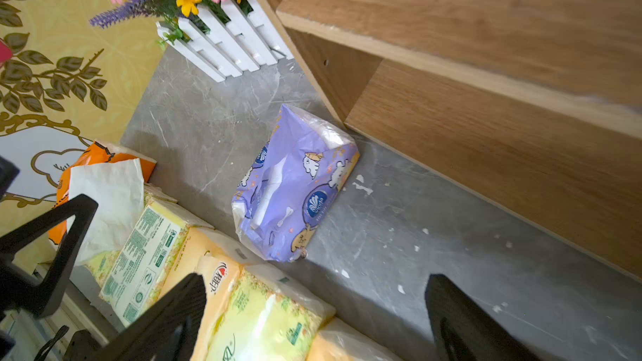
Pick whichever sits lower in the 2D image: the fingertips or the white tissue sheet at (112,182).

In the 2D image, the fingertips appear lower than the white tissue sheet at (112,182).

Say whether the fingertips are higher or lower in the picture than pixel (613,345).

In the picture, the fingertips appear higher than pixel (613,345).

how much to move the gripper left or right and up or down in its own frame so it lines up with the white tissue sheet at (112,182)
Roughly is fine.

You'd move 28 cm left and 10 cm down.

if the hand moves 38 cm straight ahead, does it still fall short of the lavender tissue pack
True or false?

False.

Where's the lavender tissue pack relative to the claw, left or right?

The answer is left.

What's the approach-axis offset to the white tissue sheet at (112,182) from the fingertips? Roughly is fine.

About 21 cm, forward only.

